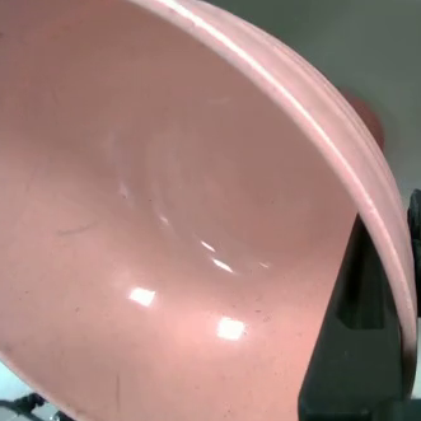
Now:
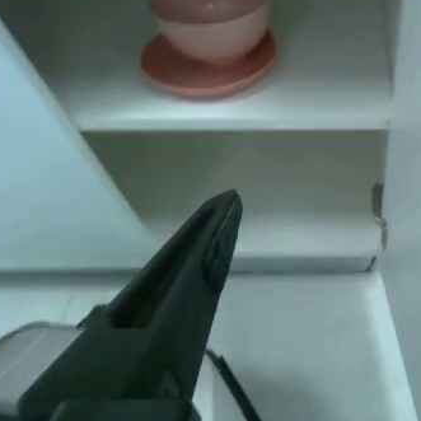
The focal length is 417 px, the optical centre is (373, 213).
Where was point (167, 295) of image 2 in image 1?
on the gripper
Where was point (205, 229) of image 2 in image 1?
on the gripper
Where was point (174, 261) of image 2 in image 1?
on the gripper
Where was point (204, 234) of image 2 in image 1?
on the gripper
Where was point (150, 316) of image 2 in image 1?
on the gripper
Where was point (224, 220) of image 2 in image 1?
on the gripper
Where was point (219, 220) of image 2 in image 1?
on the gripper
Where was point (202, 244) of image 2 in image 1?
on the gripper
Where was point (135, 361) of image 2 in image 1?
on the gripper
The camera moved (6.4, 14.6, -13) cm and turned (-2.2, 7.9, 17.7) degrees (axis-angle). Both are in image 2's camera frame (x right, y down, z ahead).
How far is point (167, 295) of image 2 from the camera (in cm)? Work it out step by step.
In image 1: it moves with the camera, so can't triangulate
Depth by eye: about 8.1 cm
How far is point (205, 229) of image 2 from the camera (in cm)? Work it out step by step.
In image 1: it moves with the camera, so can't triangulate
Depth by eye: about 10.0 cm
